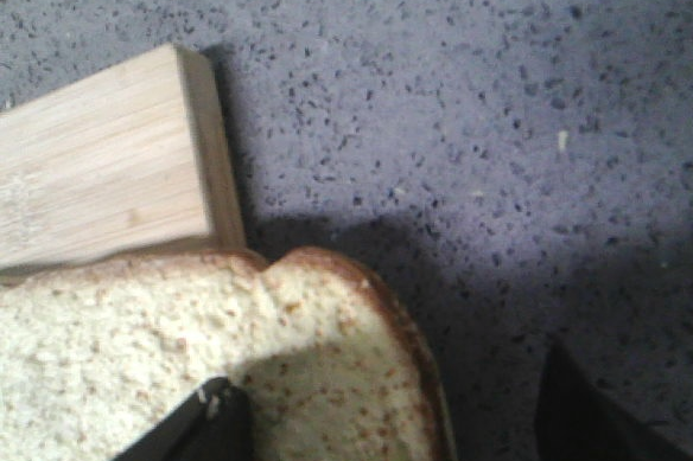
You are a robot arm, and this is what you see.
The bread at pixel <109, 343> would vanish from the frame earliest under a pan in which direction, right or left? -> right
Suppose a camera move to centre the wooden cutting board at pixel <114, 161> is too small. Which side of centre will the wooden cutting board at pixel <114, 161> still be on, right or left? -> left
